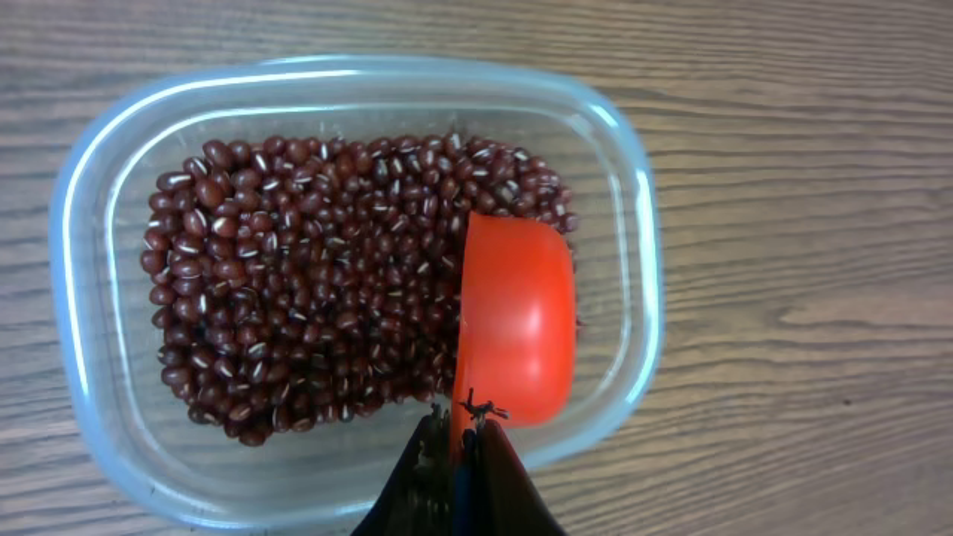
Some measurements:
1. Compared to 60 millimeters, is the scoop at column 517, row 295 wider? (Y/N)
N
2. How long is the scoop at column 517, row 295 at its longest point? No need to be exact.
55 millimeters
